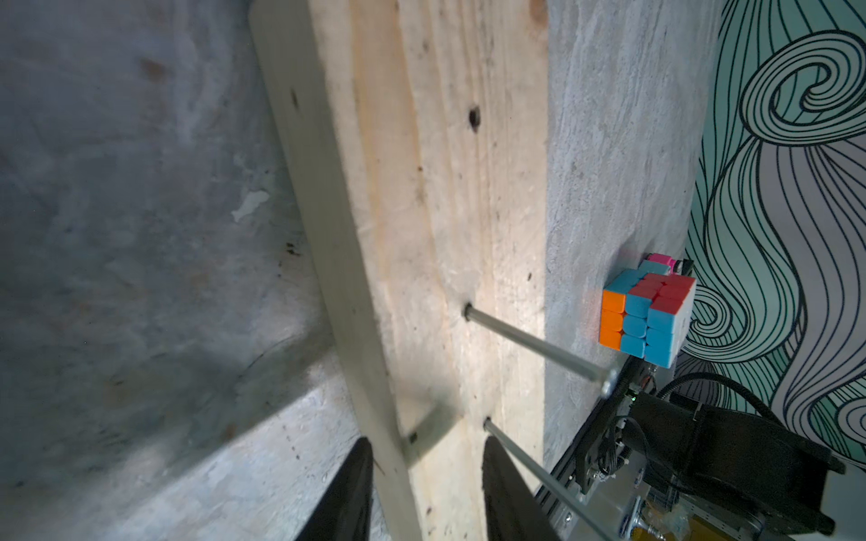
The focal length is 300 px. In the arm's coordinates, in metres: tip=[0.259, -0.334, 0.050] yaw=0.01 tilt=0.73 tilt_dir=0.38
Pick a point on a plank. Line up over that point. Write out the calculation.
Plank: at (407, 89)
Going straight down, the gripper lands at: (427, 448)
Gap right in the image ~ -0.009 m
Gap up in the image ~ 0.093 m
Image right, in the arm's axes = (cos(yaw), sin(yaw)) = (cos(0.01), sin(0.01)) = (1.000, 0.010)
Image up, in the arm's axes = (-sin(yaw), cos(yaw)) = (-0.010, 1.000)
Move = gap right * image right + gap up * image up = -0.009 * (1.000, 0.010) + 0.093 * (-0.010, 1.000) = (-0.010, 0.093) m
Target = tip + move = (0.259, -0.334) + (-0.010, 0.093) = (0.249, -0.241) m
Distance to move = sqrt((-0.010)**2 + 0.093**2) = 0.094 m
Lined up before the move (within 0.02 m)? 0.094 >= 0.02, so no
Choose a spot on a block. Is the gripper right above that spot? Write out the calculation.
Block: at (633, 323)
Going straight down, the gripper lands at: (427, 448)
Gap right in the image ~ 0.238 m
Gap up in the image ~ -0.024 m, ignoring height (the point only appears above the landing spot because of the viewpoint)
Image right, in the arm's axes = (cos(yaw), sin(yaw)) = (cos(0.01), sin(0.01)) = (1.000, 0.010)
Image up, in the arm's axes = (-sin(yaw), cos(yaw)) = (-0.010, 1.000)
Move = gap right * image right + gap up * image up = 0.238 * (1.000, 0.010) + (-0.024) * (-0.010, 1.000) = (0.238, -0.022) m
Target = tip + move = (0.259, -0.334) + (0.238, -0.022) = (0.497, -0.356) m
Distance to move = sqrt(0.238**2 + (-0.022)**2) = 0.239 m
Lined up (within 0.02 m)? 0.239 >= 0.02, so no
